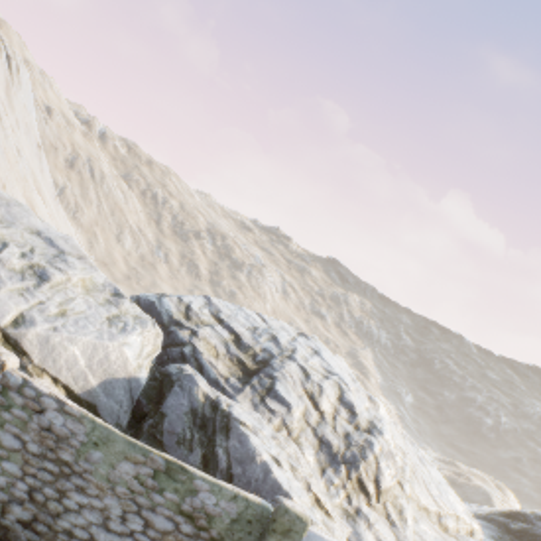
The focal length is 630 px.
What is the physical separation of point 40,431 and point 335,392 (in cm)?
1321

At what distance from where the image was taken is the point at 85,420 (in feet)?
36.1

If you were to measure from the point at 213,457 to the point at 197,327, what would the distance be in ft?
23.5

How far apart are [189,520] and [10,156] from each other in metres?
45.0

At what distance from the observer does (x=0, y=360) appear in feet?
35.3

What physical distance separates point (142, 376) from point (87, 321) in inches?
77.3

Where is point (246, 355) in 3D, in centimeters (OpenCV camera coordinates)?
(-91, 301, 2141)

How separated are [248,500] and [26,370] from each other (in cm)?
540

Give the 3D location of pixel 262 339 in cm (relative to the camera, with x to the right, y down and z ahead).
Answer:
(-41, 266, 2313)

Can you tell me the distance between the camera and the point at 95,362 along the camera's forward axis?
45.9ft

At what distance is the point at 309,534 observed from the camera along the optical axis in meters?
11.4

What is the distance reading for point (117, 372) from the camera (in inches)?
570

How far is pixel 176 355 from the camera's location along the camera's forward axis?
61.1ft

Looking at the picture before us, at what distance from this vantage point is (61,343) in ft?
43.7

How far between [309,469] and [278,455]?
3027mm

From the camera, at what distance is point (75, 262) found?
55.0ft

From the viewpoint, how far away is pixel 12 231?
16.0 metres

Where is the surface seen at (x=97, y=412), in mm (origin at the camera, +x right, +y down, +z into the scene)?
(-4055, 3333, 13898)
